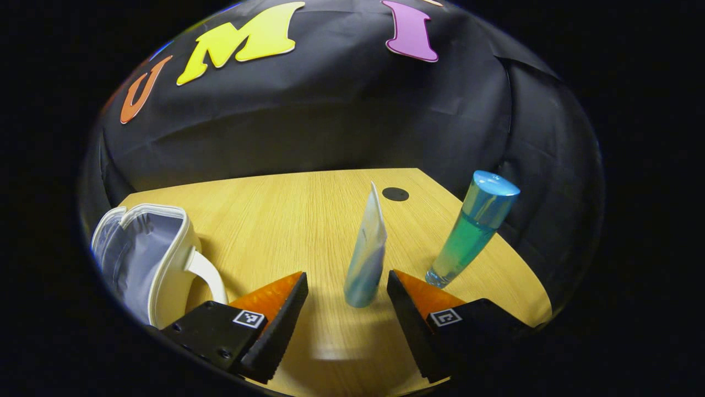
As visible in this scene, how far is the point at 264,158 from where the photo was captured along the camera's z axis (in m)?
0.38

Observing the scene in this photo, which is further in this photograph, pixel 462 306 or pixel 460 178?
pixel 460 178

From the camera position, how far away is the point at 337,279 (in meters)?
0.18

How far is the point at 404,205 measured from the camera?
1.027ft

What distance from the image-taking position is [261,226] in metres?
0.25

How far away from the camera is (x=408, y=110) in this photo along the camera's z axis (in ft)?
1.25

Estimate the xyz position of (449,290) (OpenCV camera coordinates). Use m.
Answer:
(0.114, 0.117, 0.158)

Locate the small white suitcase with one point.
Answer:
(148, 253)

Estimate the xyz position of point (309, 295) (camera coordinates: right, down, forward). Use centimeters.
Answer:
(-4.5, 11.2, 15.8)

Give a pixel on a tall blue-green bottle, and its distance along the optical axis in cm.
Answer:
(468, 231), 11.1 cm

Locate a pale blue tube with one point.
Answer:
(367,259)

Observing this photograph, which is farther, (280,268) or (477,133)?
(477,133)

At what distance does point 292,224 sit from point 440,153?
1.532 feet

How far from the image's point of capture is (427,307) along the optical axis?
0.265 feet

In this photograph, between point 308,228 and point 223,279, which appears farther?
point 308,228

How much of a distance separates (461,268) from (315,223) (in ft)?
0.69

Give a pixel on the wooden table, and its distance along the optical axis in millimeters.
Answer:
(275, 220), 263 millimeters

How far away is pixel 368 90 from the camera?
1.091 ft

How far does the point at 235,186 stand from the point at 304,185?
0.576 ft

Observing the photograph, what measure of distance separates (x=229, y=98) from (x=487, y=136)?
2.602 feet

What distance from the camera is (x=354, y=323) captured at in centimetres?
13.2
